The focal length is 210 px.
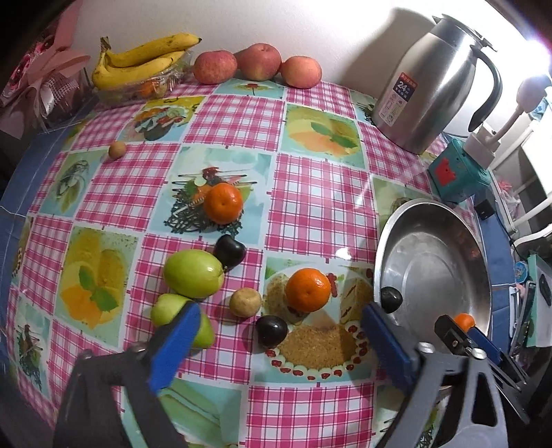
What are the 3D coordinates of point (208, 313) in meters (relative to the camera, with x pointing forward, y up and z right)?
(0.170, -0.062, -0.062)

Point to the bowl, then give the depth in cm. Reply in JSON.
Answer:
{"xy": [448, 220], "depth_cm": 22.3}

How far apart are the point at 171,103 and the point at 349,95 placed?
0.33 metres

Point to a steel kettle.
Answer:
[428, 86]

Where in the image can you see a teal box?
(459,172)

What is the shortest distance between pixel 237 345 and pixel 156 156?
23.6 centimetres

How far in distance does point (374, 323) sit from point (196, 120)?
310mm

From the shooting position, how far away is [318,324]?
0.18 meters

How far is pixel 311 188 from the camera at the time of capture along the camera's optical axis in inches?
9.06

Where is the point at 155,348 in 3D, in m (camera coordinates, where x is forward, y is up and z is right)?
(0.065, -0.042, -0.049)

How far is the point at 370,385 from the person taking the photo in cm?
16.2

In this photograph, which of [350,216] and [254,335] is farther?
[350,216]

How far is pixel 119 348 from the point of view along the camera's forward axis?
0.14 m

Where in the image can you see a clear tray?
[127,93]

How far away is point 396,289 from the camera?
0.598 feet

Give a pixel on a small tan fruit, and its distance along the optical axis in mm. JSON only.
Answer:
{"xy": [245, 302], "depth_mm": 157}

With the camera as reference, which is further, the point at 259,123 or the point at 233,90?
the point at 233,90

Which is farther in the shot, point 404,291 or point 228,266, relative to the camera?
point 404,291

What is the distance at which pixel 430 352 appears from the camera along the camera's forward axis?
6.4 centimetres

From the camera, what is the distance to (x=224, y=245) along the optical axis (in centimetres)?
17.2

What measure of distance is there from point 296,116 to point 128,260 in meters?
0.29

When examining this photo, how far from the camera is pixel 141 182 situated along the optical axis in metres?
0.20
